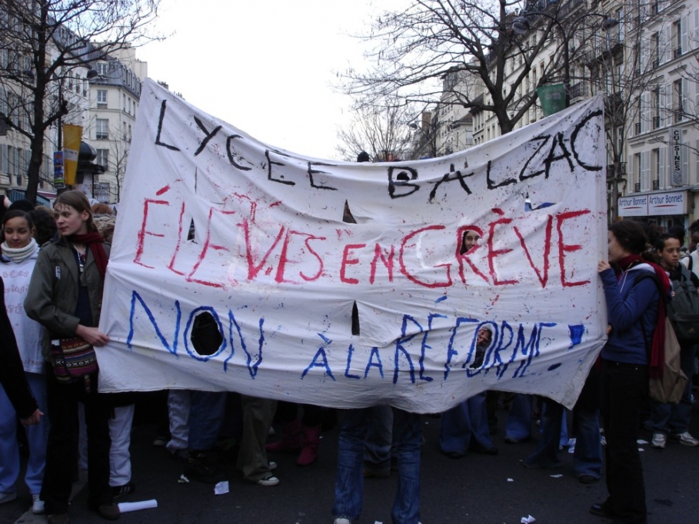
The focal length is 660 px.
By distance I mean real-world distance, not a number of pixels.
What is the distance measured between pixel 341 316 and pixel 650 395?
1940 millimetres

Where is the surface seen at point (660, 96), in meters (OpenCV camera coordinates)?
(15.76, -8.41, 33.49)

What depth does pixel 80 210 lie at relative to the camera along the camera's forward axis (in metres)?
4.09

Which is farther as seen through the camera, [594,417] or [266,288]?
[594,417]

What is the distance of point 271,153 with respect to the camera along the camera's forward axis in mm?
4219

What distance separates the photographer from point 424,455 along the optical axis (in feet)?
18.1

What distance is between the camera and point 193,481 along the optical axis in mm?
4766

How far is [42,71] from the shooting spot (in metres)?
14.5

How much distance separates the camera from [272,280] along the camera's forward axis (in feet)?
13.2

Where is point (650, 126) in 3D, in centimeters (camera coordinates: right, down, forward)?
(1709, -770, 3743)

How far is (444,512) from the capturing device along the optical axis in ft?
14.1

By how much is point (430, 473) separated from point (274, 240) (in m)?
2.27

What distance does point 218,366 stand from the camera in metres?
3.98

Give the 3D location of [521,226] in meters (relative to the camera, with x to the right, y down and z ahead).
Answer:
(1.07, -0.22, 4.12)

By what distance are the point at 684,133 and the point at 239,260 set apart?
3597cm

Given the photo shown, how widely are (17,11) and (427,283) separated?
11.8 m

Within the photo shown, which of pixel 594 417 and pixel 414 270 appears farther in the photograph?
pixel 594 417

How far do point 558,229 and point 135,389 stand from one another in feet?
9.08

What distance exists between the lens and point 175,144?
418cm

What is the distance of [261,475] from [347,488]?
116 cm

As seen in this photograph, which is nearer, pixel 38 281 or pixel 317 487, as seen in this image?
pixel 38 281
